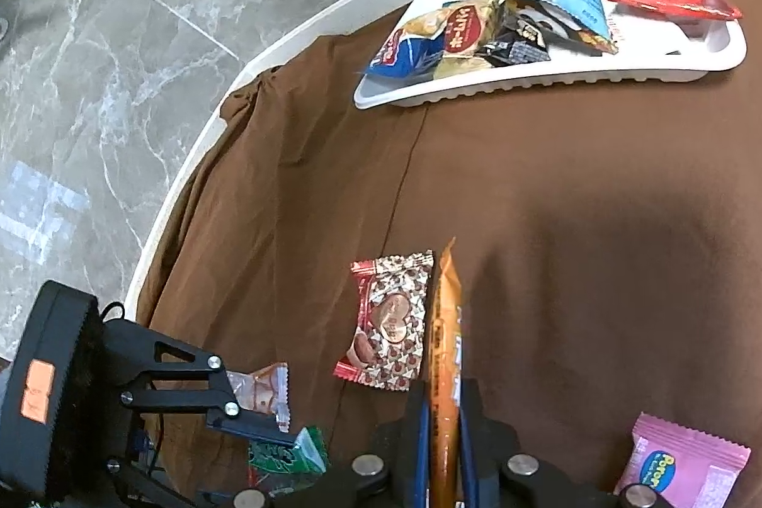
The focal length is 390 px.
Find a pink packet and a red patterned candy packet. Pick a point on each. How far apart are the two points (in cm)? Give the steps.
Pink packet: pixel (694, 468), depth: about 10.7 cm
Red patterned candy packet: pixel (382, 357), depth: about 20.0 cm
Difference in the image plane: about 12.6 cm
Depth difference = 20.0 - 10.7 = 9.3 cm
Distance = sqrt(difference in the image plane^2 + depth difference^2) = sqrt(12.6^2 + 9.3^2) = 15.7 cm
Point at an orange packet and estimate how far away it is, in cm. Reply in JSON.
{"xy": [442, 482], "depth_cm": 8.4}
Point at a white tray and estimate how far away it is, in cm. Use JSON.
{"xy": [655, 47], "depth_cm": 16.3}
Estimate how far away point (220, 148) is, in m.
0.503
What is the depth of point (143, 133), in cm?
43.8
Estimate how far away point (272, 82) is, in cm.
50.2
